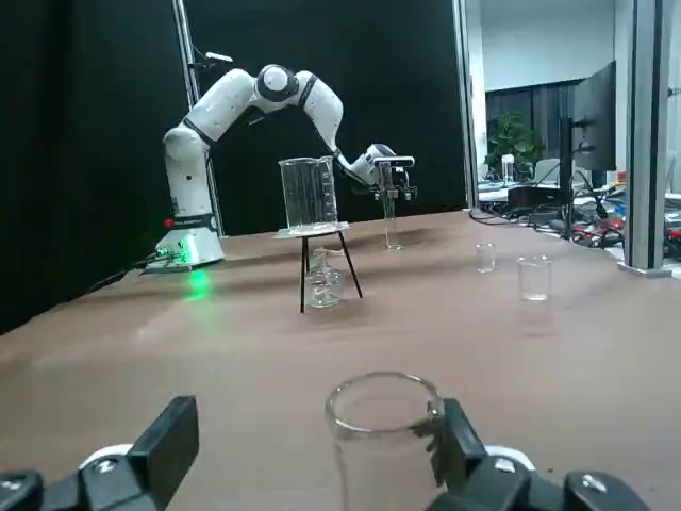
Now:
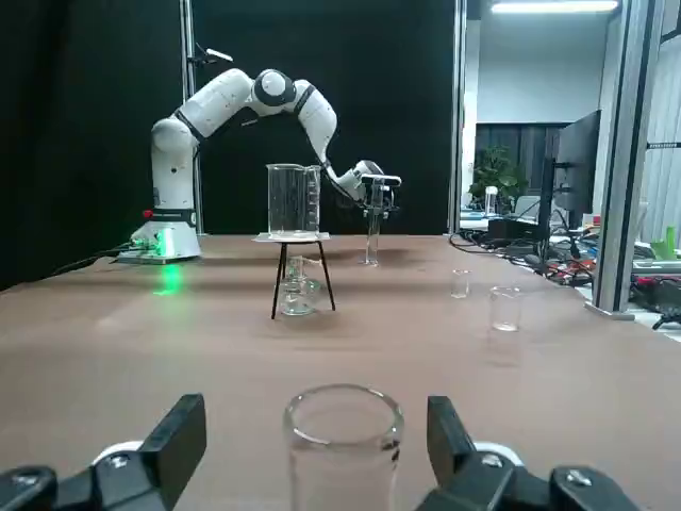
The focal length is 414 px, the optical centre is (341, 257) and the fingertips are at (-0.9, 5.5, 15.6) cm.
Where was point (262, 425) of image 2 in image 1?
[300, 418]
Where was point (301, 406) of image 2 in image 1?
[341, 397]
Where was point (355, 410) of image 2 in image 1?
[394, 397]
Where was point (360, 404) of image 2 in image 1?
[398, 390]
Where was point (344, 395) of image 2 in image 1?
[382, 383]
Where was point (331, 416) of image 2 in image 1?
[370, 405]
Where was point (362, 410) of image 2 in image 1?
[400, 396]
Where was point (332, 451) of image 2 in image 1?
[374, 439]
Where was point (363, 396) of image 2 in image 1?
[401, 382]
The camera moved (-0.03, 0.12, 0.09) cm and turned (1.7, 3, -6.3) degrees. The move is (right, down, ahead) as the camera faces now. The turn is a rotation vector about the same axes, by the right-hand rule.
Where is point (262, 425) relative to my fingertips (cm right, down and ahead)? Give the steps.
Same point in image 1: (300, 418)
Lens distortion: small
With the camera's turn undone = (300, 418) rotated by (-1.7, -3, 6.3) degrees = (259, 427)
Disparity in x = 259 - 262 = -3 px, too small to triangulate
Estimated depth ~ 36.8 cm
Right of the camera ~ -7.1 cm
Down from the camera ~ 15.1 cm
Offset = (right, down, depth) - fingertips = (-7.1, 15.1, 36.8) - (-0.9, 5.5, 15.6) = (-6.2, 9.6, 21.2) cm
If I closed now, would that point be between the fingertips? no
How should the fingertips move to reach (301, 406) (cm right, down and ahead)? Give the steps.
Same point in image 1: (341, 397)
Lens distortion: small
With the camera's turn undone = (341, 397) rotated by (-1.7, -3, 6.3) degrees = (303, 409)
Disparity in y = 409 - 406 = 3 px, too small to triangulate
Estimated depth ~ 13.6 cm
Right of the camera = (x - centre x) * depth / focal length = (301 - 341) * 13.6 / 414 = -1.3 cm
Down from the camera = (y - centre y) * depth / focal length = (406 - 257) * 13.6 / 414 = 4.9 cm
Offset = (right, down, depth) - fingertips = (-1.3, 4.9, 13.6) - (-0.9, 5.5, 15.6) = (-0.4, -0.6, -2.0) cm
If I closed now, would that point be between the fingertips? yes
